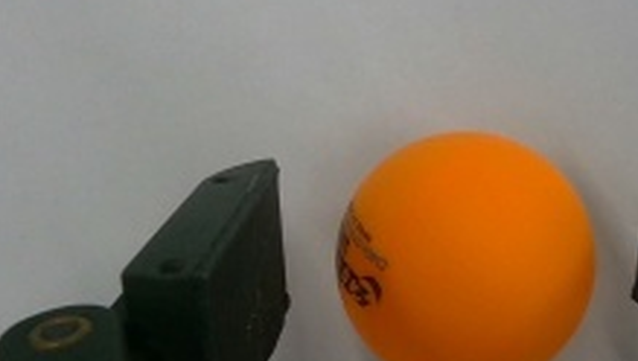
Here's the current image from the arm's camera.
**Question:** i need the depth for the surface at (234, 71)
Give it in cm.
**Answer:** The camera is 13.1 cm from the surface at (234, 71).

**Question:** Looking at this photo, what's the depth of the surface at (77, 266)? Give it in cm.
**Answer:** Its depth is about 13.2 cm.

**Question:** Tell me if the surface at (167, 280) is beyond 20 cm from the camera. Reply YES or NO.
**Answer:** NO

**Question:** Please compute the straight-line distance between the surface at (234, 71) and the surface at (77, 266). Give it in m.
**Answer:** Roughly 0.049 m in a straight line.

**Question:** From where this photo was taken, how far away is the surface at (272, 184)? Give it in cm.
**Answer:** Somewhere near 9.7 cm.

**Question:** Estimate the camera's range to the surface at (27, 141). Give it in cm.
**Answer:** Roughly 13.7 cm.

